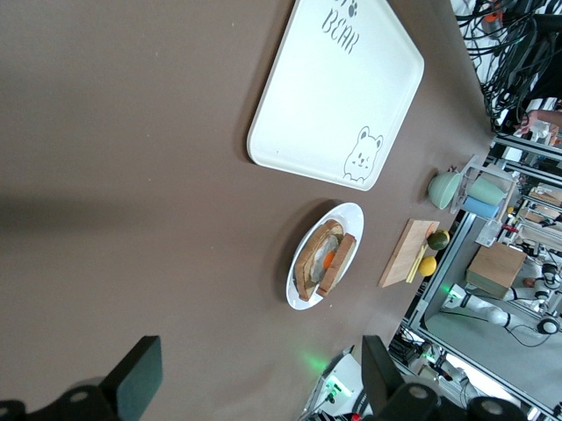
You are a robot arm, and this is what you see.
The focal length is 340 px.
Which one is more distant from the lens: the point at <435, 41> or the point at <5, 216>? the point at <435, 41>
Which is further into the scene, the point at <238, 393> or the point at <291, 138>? the point at <238, 393>
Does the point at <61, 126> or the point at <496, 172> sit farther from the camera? the point at <496, 172>
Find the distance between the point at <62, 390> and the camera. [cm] 35.7 cm
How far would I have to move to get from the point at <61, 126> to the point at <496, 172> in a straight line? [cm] 135.5 cm
